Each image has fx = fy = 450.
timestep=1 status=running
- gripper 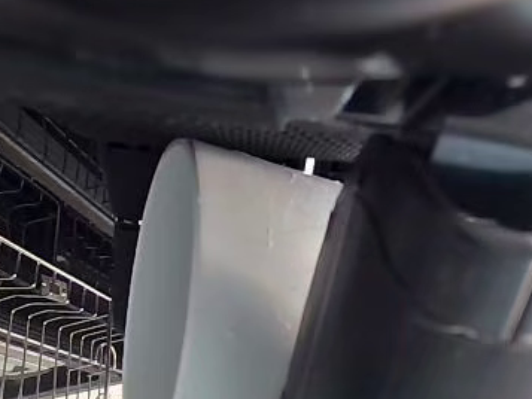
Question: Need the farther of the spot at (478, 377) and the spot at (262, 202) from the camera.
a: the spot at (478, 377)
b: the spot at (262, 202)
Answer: b

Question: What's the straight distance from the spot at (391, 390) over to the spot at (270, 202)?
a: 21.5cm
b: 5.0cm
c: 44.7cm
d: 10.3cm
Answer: b

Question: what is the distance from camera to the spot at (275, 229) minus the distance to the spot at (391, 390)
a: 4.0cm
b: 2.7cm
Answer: a

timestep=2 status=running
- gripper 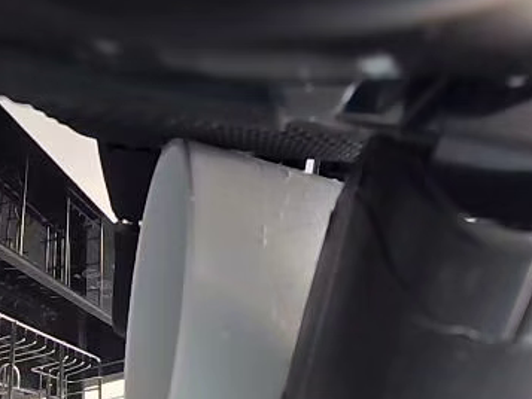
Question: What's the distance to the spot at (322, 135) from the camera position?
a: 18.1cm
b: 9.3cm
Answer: b

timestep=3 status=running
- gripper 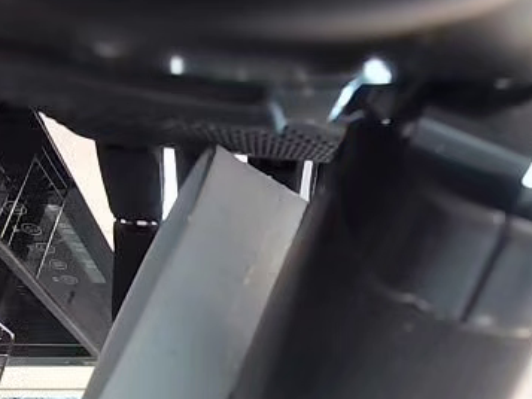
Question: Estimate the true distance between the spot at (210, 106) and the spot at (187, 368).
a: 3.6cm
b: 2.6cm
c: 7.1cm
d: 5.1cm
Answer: d

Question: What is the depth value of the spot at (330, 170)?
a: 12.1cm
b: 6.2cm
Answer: b

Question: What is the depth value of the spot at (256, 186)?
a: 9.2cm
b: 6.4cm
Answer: a

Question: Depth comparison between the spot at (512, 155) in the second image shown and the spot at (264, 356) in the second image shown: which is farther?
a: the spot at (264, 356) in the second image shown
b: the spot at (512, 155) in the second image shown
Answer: a

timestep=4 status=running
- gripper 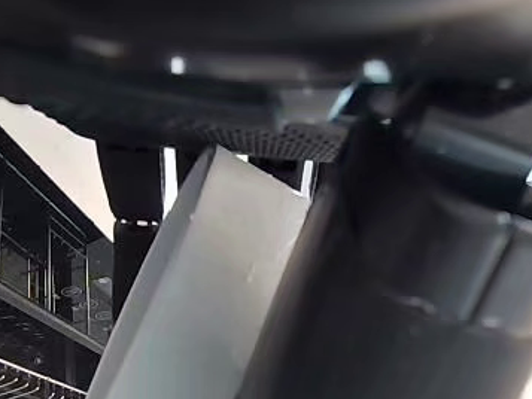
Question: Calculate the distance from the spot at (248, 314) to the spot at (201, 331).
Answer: 0.9cm.

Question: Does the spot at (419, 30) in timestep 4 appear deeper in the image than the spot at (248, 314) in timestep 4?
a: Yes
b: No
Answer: b

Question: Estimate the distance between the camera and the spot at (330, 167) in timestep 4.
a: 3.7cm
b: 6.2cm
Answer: b

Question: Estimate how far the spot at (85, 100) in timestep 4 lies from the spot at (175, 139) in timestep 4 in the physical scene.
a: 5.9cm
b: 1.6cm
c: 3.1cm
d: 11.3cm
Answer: c

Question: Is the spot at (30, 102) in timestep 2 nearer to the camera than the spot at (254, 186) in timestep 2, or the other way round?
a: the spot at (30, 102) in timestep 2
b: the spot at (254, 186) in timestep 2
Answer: a

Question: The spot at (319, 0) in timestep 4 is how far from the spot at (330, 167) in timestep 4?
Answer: 2.2cm.

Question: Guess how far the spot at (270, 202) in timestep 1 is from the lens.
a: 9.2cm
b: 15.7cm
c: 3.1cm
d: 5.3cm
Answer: a

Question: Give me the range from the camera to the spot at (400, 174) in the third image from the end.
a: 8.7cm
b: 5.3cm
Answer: b

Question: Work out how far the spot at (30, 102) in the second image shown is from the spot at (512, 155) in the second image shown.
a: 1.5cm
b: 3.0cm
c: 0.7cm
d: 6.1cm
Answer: d

